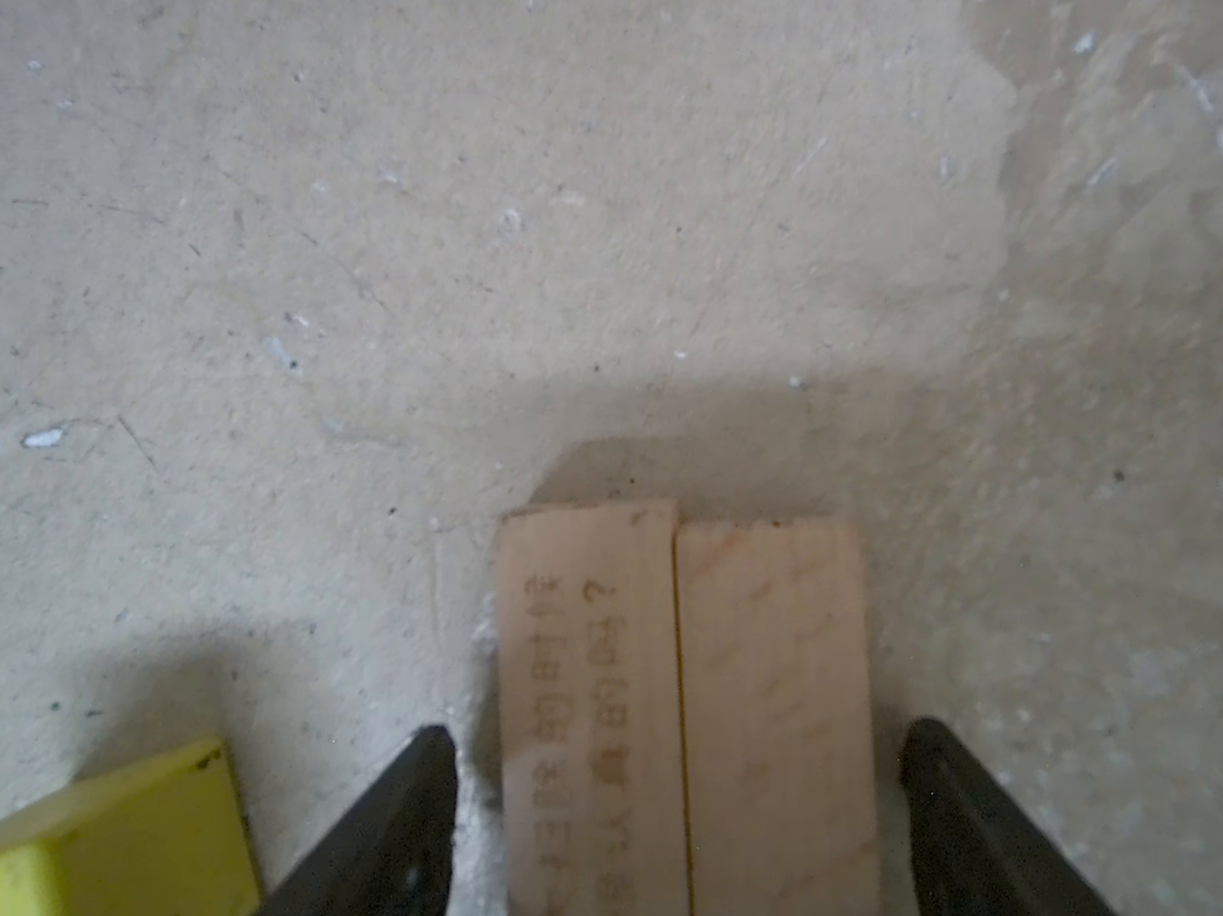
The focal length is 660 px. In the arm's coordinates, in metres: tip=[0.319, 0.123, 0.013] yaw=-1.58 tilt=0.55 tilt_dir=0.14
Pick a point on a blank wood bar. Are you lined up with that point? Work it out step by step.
Blank wood bar: at (771, 584)
Where the gripper would land: (668, 767)
Gap right in the image ≈ 0.015 m
Gap up in the image ≈ 0.026 m
Image right, in the arm's axes = (cos(yaw), sin(yaw)) = (cos(-1.58), sin(-1.58)) = (-0.009, -1.000)
Image up, in the arm's axes = (-sin(yaw), cos(yaw)) = (1.000, -0.009)
Move = gap right * image right + gap up * image up = 0.015 * (-0.009, -1.000) + 0.026 * (1.000, -0.009) = (0.026, -0.015) m
New position = tip + move = (0.319, 0.123) + (0.026, -0.015) = (0.345, 0.108) m
Distance to move = sqrt(0.026^2 + (-0.015)^2) = 0.030 m
Lined up (within 0.02 m)? 0.030 >= 0.02, so no
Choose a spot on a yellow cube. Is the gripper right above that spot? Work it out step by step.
Yellow cube: at (107, 886)
Where the gripper would land: (668, 767)
Gap right in the image ≈ -0.069 m
Gap up in the image ≈ -0.009 m
Image right, in the arm's axes = (cos(yaw), sin(yaw)) = (cos(-1.58), sin(-1.58)) = (-0.009, -1.000)
Image up, in the arm's axes = (-sin(yaw), cos(yaw)) = (1.000, -0.009)
Move = gap right * image right + gap up * image up = -0.069 * (-0.009, -1.000) + (-0.009) * (1.000, -0.009) = (-0.008, 0.069) m
New position = tip + move = (0.319, 0.123) + (-0.008, 0.069) = (0.311, 0.192) m
Distance to move = sqrt((-0.008)^2 + 0.069^2) = 0.069 m
Lined up (within 0.02 m)? 0.069 >= 0.02, so no
